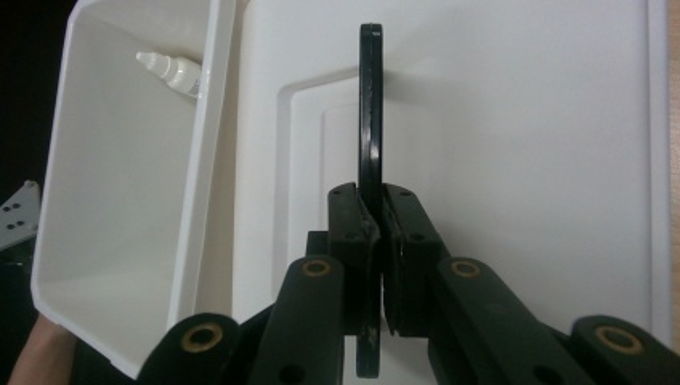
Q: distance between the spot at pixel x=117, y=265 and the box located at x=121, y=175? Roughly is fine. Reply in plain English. approx 8 cm
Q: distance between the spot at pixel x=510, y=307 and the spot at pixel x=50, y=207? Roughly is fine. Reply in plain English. approx 33 cm
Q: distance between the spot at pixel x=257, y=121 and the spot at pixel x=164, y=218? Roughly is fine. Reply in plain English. approx 19 cm
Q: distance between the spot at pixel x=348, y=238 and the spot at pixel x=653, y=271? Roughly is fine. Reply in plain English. approx 17 cm
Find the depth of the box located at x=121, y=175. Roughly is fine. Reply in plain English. Somewhere near 31 cm.
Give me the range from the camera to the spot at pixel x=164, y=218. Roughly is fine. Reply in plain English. It's roughly 34 cm from the lens.
